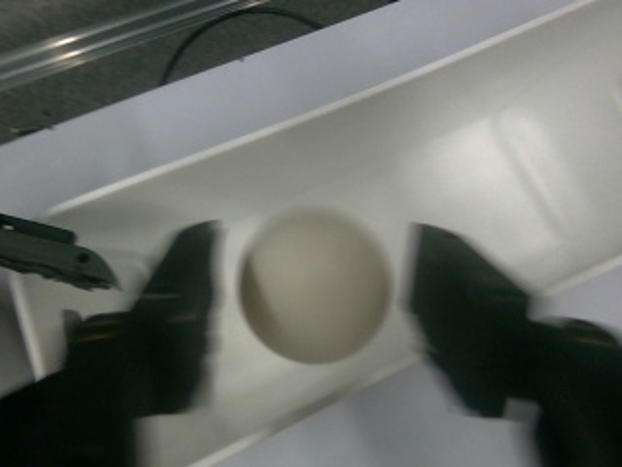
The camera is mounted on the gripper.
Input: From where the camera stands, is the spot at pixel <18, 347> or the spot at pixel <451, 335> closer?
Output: the spot at pixel <451, 335>
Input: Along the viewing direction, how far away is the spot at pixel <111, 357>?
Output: about 6.0 cm
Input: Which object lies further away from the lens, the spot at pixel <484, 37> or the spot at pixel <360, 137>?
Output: the spot at pixel <484, 37>
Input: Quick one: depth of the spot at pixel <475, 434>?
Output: about 22.7 cm
